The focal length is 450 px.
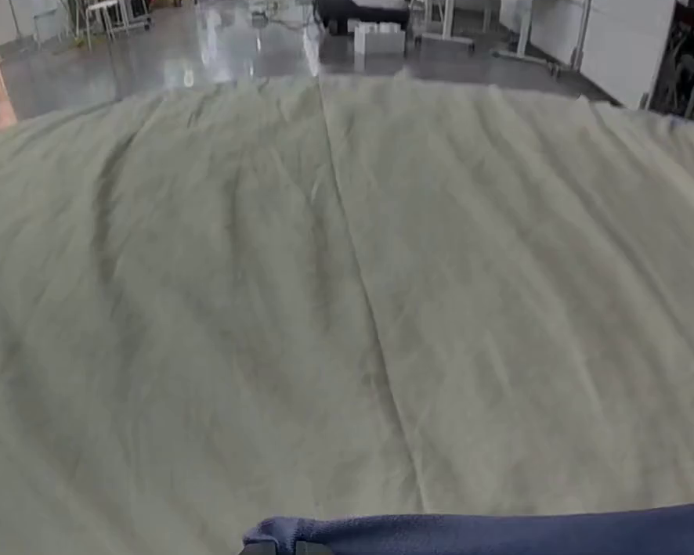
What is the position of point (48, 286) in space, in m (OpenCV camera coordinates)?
(-0.206, -0.001, 0.266)

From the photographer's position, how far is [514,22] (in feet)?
12.375

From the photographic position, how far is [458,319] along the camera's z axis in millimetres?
259

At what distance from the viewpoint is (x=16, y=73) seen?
11.628 ft

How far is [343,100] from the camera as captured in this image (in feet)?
1.810

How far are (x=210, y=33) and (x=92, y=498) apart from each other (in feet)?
14.293

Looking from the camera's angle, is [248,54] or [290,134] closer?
[290,134]

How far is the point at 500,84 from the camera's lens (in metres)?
2.494

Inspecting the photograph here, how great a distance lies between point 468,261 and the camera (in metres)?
0.304

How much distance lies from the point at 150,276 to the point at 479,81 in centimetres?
267.4

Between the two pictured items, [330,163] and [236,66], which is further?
[236,66]

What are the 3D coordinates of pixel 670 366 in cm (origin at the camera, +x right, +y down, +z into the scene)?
(21.4, 4.7, 24.3)

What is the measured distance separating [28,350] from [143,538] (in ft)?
0.482

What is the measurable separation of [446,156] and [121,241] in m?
0.309

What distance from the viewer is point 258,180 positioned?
37.6cm

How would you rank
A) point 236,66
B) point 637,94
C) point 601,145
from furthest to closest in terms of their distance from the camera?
point 236,66 → point 637,94 → point 601,145

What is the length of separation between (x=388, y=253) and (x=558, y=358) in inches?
5.07

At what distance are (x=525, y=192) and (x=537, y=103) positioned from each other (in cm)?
32.1

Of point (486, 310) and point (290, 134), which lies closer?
point (486, 310)

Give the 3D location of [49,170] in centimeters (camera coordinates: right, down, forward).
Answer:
(-31.9, -13.2, 41.4)

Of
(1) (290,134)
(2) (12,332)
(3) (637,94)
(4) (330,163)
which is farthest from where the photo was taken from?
(3) (637,94)

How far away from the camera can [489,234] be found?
332 mm

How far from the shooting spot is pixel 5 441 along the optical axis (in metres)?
0.173
